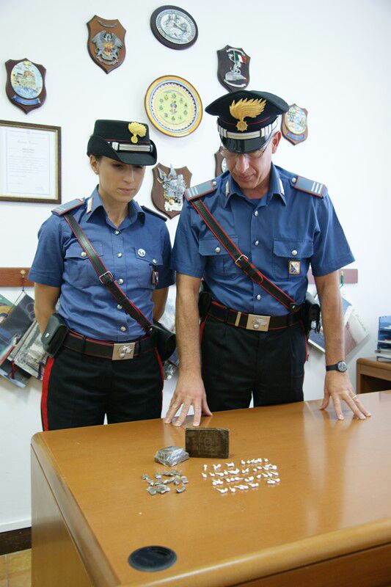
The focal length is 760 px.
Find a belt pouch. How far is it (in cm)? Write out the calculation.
Pixel: (311, 314)
Edge pixels: (308, 291), (308, 335)
Apparent size = 335 − 291 = 44 px
Real size ≈ 14.9 cm
Depth = focal length × real size ÷ apparent size = 760 × 14.9 ÷ 44 = 257.4 cm
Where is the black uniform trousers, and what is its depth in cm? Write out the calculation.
Pixel: (100, 389)
Edge pixels: (42, 395), (163, 382)
Apparent size = √((163 − 42)² + (395 − 382)²) = 122 px
Real size ≈ 40.3 cm
Depth = focal length × real size ÷ apparent size = 760 × 40.3 ÷ 122 = 251.0 cm
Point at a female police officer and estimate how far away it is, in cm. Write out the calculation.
Pixel: (91, 303)
Edge pixels: (93, 424), (117, 120)
Apparent size = √((117 − 93)² + (424 − 120)²) = 305 px
Real size ≈ 101.8 cm
Depth = focal length × real size ÷ apparent size = 760 × 101.8 ÷ 305 = 253.7 cm
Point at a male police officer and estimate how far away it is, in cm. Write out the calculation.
Pixel: (268, 246)
Edge pixels: (256, 93), (256, 404)
Apparent size = 404 − 93 = 311 px
Real size ≈ 103.7 cm
Depth = focal length × real size ÷ apparent size = 760 × 103.7 ÷ 311 = 253.4 cm
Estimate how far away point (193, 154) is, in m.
3.423
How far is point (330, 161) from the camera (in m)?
3.825
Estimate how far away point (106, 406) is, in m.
2.589
